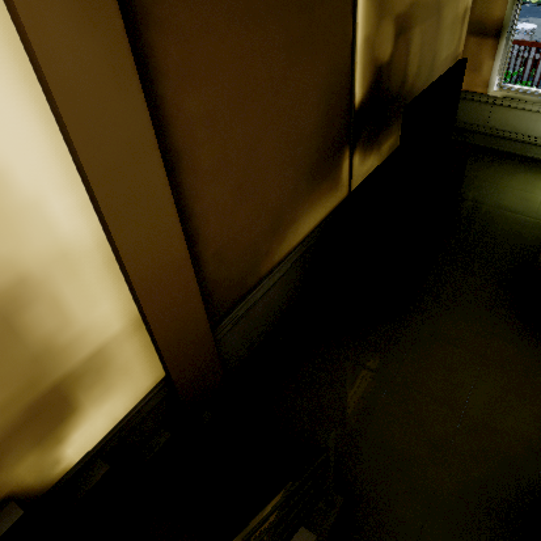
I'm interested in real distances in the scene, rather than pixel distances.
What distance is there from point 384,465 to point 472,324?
134cm

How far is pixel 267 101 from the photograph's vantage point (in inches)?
84.5

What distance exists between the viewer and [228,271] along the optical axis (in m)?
2.42

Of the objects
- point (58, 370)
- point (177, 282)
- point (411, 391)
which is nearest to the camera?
point (58, 370)

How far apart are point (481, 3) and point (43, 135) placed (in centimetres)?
498

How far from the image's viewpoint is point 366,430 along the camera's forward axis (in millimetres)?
2659

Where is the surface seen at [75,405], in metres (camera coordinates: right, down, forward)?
(-0.78, 0.54, 1.89)

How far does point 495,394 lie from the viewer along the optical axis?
270 cm

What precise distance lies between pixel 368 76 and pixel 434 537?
2.94 m

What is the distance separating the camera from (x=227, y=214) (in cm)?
222

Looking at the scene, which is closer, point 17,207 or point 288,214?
point 17,207

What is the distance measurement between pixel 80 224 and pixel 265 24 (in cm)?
123

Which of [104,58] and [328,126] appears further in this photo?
[328,126]

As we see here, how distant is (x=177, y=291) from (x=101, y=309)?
0.35 metres

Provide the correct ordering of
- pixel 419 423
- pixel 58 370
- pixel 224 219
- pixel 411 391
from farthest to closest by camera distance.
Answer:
1. pixel 411 391
2. pixel 419 423
3. pixel 224 219
4. pixel 58 370

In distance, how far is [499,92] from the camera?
4690 millimetres

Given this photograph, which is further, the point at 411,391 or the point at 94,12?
the point at 411,391

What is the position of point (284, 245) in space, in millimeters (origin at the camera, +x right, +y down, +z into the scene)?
(114, -178, 2831)

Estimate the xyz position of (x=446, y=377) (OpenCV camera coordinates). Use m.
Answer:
(1.24, 0.75, 2.84)

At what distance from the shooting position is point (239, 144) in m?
2.09

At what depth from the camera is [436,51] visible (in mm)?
3953

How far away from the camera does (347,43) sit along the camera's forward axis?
256 cm

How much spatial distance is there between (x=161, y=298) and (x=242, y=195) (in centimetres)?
68
